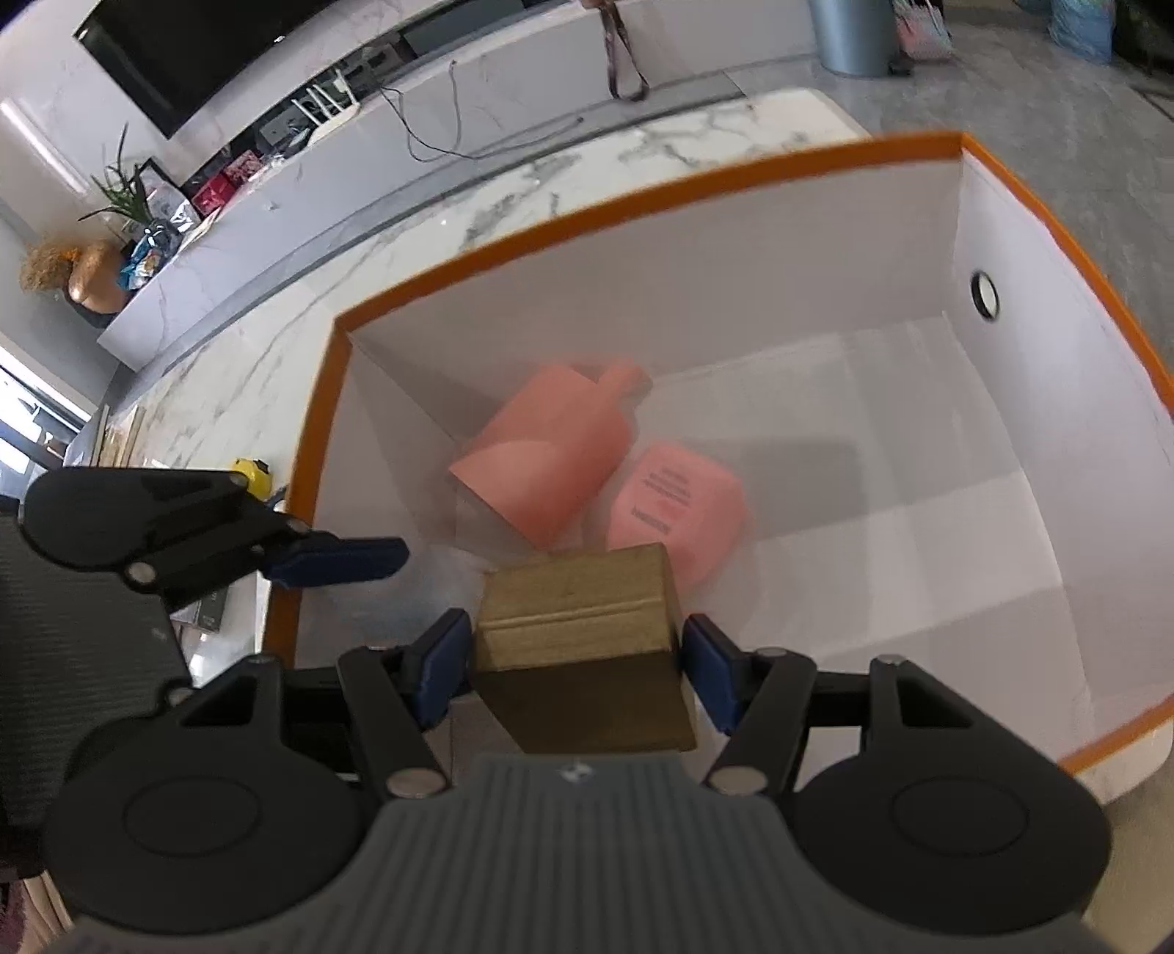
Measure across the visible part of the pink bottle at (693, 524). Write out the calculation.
Actual size ≈ 4.8 cm
Endpoints: (625, 483), (731, 548)
Size in the image = √((731 − 625)² + (548 − 483)²) = 124 px
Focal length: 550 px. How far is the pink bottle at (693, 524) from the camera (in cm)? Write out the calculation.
Depth = focal length × actual size / size in the image = 550 × 4.8 / 124 = 21.3 cm
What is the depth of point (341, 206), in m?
1.504
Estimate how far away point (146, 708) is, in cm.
8.3
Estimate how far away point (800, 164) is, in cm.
16.7
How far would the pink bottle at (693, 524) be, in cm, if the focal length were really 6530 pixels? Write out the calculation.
Depth = focal length × actual size / size in the image = 6530 × 4.8 / 124 = 252.8 cm
